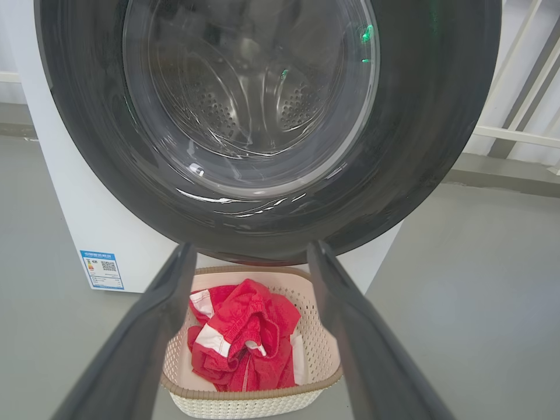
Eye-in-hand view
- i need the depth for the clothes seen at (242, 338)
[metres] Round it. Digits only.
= 0.44
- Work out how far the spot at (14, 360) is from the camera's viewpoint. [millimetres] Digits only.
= 458
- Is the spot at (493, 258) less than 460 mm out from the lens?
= No.
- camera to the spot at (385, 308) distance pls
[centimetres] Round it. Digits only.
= 75
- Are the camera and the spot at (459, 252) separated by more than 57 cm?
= Yes.
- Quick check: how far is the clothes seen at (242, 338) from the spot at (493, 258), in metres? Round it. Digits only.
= 1.01
